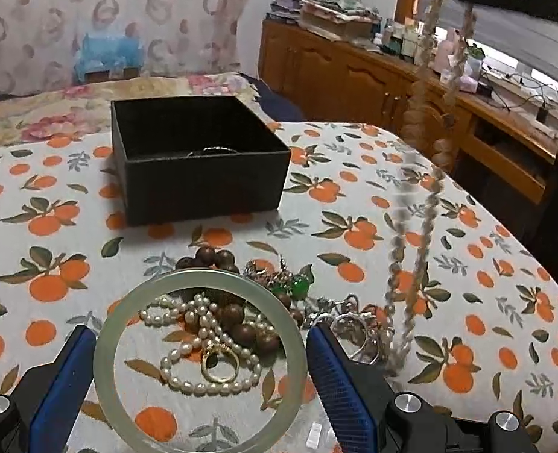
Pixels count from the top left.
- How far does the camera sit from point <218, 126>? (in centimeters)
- Around 37.3 centimeters.
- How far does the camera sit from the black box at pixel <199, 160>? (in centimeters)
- Around 25.4 centimeters.
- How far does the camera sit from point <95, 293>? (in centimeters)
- Around 20.9 centimeters.
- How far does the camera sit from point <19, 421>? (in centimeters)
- Around 5.9 centimeters.
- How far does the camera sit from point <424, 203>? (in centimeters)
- Around 39.1 centimeters.
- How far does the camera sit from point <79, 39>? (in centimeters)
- Around 164.7 centimeters.
